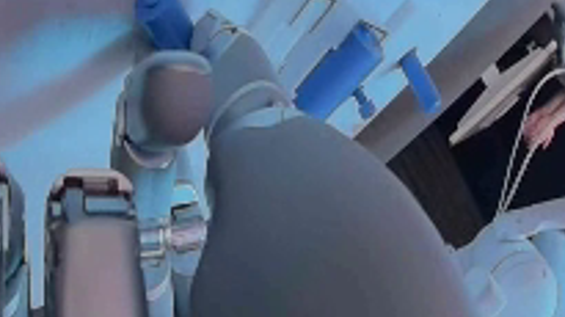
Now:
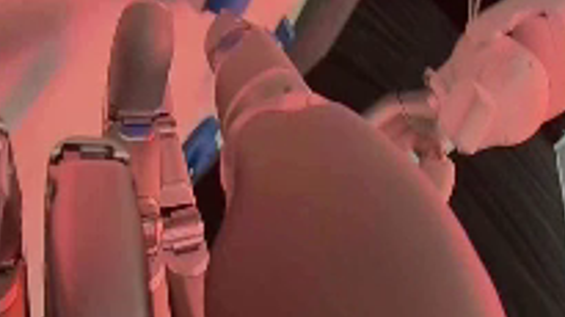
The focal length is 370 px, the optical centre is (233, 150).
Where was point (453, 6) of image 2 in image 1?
[484, 195]
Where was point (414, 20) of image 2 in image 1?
[443, 194]
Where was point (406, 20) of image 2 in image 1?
[435, 191]
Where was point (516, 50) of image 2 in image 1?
[534, 256]
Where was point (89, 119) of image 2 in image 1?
hidden
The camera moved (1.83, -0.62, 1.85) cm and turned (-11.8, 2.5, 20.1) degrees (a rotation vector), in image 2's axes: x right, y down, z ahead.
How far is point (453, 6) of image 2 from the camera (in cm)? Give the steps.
Match in image 1: (484, 195)
Lens distortion: too large to triangulate
Estimated depth: about 224.6 cm
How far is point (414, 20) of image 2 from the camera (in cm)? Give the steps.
Match in image 1: (443, 194)
Lens distortion: too large to triangulate
Estimated depth: about 197.8 cm
